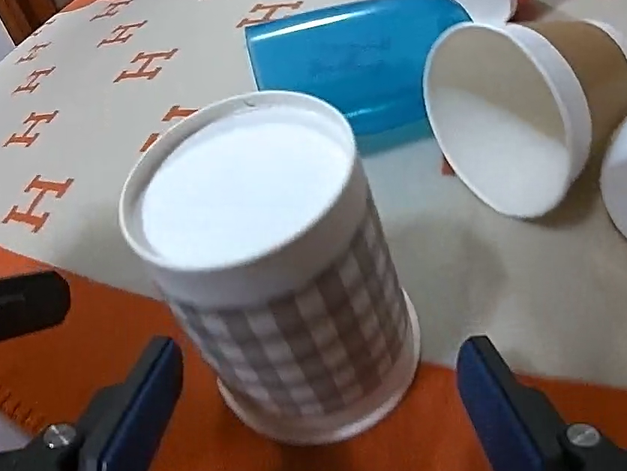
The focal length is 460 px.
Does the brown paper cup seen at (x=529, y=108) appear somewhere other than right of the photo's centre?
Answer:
no
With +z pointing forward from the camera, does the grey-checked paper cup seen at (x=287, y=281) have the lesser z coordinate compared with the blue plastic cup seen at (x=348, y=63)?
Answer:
yes
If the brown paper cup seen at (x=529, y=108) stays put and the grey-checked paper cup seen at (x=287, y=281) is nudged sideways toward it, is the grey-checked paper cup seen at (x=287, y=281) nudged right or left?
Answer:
right
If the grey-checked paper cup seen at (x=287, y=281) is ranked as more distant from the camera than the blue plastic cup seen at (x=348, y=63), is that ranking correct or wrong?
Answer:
wrong
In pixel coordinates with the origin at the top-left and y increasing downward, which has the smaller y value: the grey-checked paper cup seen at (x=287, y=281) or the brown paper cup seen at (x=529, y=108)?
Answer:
the brown paper cup
